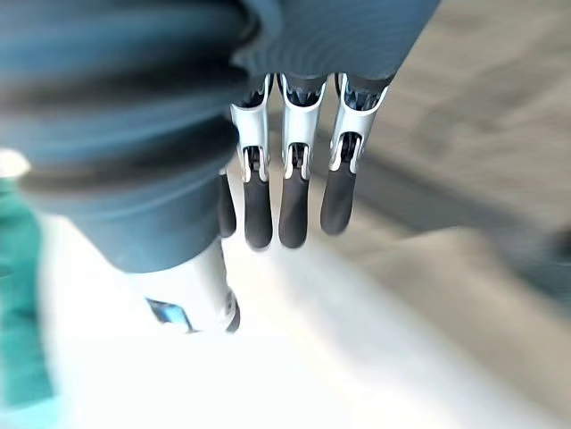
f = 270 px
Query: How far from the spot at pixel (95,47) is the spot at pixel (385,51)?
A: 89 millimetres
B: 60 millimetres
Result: B
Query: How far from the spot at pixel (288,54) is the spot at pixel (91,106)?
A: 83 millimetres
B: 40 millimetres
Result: B
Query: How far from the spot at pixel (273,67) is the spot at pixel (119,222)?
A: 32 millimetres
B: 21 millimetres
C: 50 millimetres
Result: C
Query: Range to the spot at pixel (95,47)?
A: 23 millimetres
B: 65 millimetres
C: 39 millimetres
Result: C
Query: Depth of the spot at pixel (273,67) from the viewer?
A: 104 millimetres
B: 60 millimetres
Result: B
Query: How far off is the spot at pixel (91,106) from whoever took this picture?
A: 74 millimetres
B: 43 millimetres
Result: B
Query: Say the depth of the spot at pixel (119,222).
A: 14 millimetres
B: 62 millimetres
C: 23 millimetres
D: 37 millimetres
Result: B
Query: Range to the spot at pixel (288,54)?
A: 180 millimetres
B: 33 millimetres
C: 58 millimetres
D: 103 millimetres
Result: C
